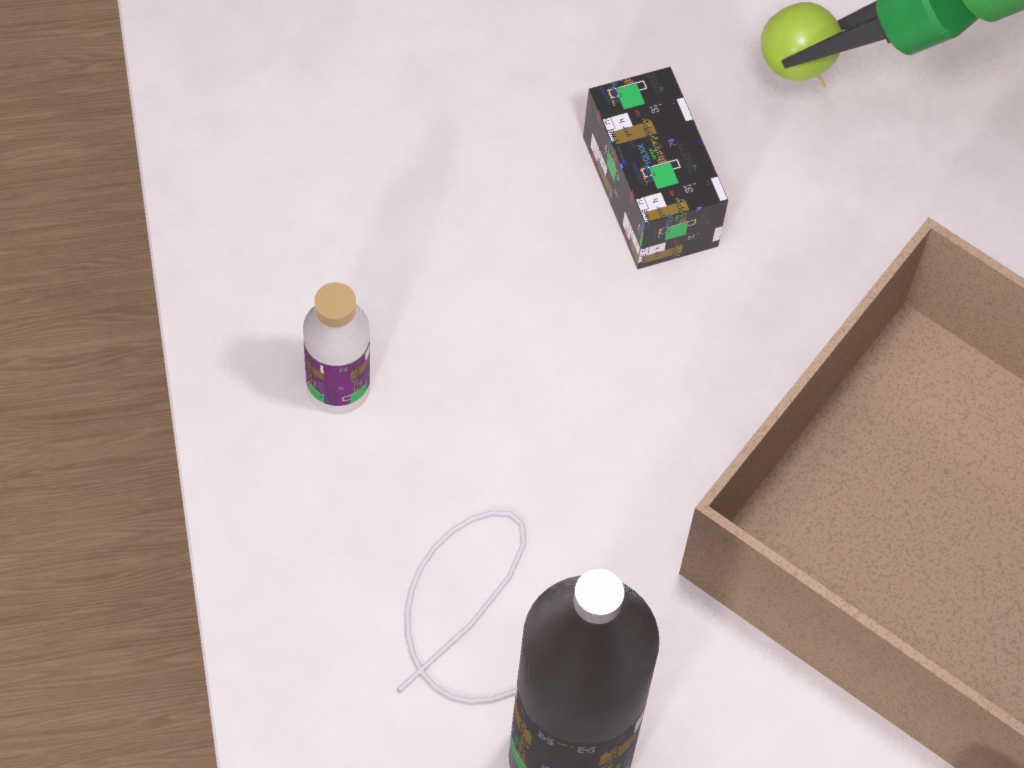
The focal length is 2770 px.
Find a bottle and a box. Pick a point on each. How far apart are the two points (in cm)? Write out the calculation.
Bottle: pixel (336, 350), depth ≈ 200.5 cm
Box: pixel (654, 167), depth ≈ 211.7 cm
Difference across the image ≈ 27.5 cm
Depth difference = 211.7 - 200.5 = 11.2 cm
Straight-line distance = √(difference across the image² + depth difference²) = √(27.5² + 11.2²) = 29.7 cm
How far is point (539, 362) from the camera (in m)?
2.121
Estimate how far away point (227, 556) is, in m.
2.039
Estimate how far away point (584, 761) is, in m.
1.855
